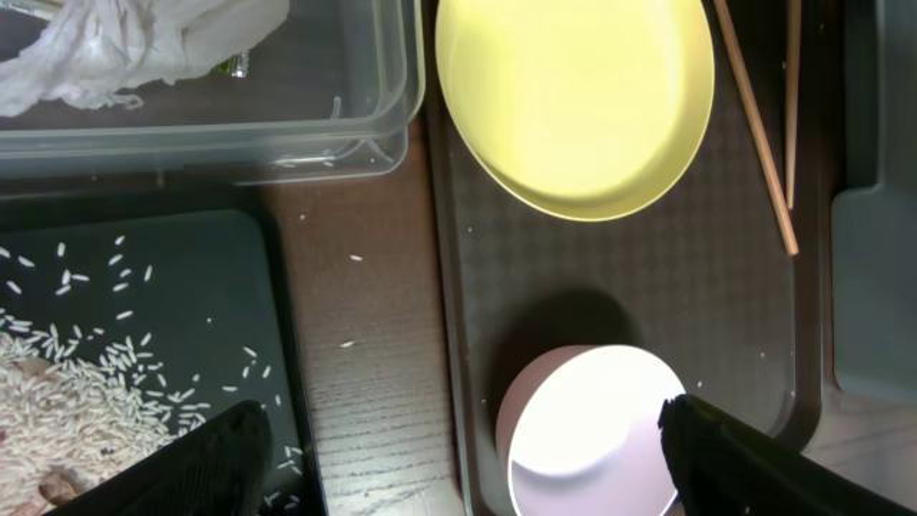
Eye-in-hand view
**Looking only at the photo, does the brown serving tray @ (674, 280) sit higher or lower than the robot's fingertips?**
higher

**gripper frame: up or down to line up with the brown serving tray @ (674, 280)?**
down

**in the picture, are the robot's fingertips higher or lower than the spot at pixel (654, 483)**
higher

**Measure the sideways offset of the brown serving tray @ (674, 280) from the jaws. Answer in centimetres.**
right: 14.7

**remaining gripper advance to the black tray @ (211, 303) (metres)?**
0.125

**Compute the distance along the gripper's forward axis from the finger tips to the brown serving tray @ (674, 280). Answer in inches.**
8.4

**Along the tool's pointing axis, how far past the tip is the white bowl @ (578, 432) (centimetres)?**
14.0

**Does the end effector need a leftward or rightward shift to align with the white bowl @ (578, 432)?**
right

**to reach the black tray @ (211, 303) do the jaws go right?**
no

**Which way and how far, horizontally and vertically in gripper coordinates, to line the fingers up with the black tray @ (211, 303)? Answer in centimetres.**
left: 12.4, down: 4.8

